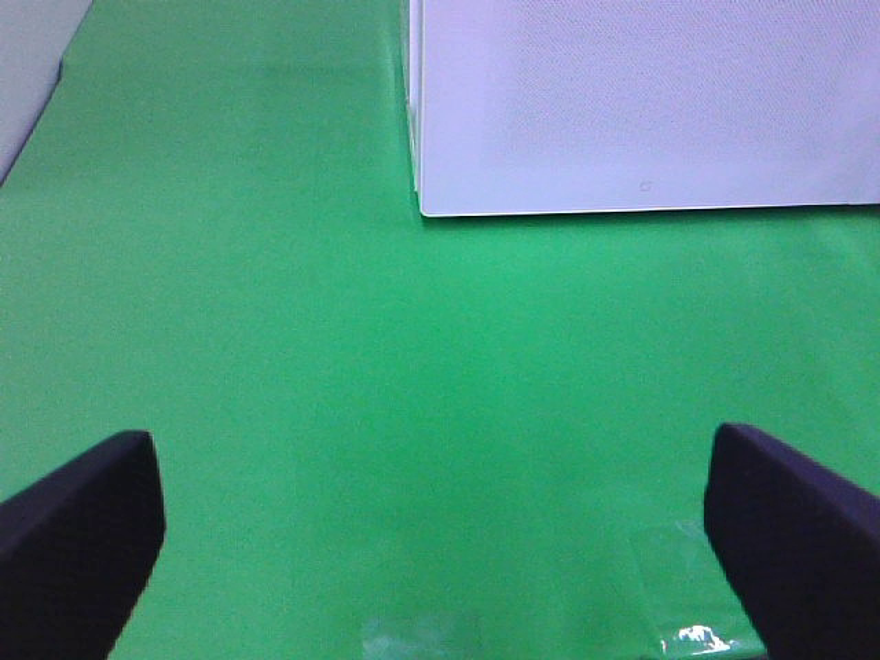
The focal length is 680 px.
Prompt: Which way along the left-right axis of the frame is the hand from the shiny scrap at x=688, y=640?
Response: left

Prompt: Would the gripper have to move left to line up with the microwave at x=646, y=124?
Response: no

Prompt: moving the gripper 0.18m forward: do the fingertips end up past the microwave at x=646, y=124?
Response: no

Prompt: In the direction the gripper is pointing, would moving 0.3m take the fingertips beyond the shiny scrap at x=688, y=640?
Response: yes

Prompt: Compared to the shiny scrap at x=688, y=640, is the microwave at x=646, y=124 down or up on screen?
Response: up

